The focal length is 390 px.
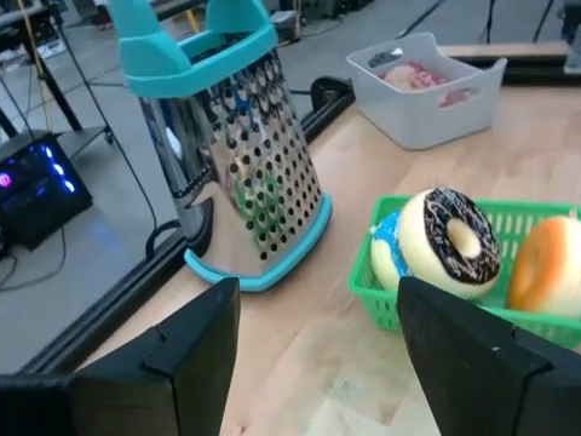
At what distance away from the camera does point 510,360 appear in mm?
63

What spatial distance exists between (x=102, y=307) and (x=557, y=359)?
1.264 ft

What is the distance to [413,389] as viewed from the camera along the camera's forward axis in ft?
0.879

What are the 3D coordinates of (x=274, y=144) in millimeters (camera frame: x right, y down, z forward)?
(-14, -60, 322)

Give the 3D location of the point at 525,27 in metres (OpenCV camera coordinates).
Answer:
(1.657, -1.344, 2.789)

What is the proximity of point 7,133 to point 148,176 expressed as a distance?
102.5 cm

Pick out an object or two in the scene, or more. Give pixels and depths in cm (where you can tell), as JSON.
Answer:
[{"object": "green basket", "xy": [485, 302]}, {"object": "chocolate donut", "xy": [450, 240], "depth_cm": 26.6}, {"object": "bun", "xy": [557, 263], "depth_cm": 23.5}]

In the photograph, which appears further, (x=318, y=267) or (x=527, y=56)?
(x=527, y=56)

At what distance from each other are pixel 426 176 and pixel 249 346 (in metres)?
0.277

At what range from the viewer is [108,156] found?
2.794 meters

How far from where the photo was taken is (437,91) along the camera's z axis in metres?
0.454

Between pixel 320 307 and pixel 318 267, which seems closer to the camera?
pixel 320 307

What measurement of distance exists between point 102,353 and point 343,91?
0.507 meters

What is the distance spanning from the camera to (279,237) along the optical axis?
0.346 meters

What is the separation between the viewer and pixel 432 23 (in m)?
3.418

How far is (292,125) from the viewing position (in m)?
0.342

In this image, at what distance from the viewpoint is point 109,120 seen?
3.372m

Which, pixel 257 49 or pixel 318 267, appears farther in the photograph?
pixel 318 267
